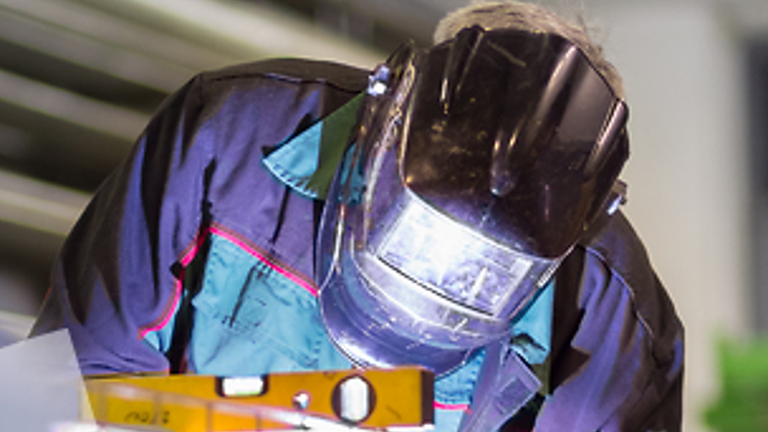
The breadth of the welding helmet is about 0.20 metres.
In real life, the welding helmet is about 0.31 metres long.
